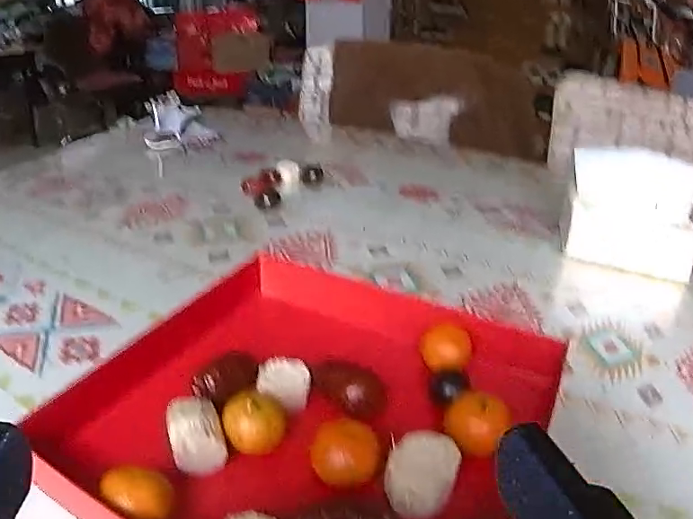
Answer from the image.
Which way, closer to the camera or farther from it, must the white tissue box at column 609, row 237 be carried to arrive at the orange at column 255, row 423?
closer
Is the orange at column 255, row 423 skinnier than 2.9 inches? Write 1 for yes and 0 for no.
1
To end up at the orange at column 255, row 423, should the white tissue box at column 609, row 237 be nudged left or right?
left
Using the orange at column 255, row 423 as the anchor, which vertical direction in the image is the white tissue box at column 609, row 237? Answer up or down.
up
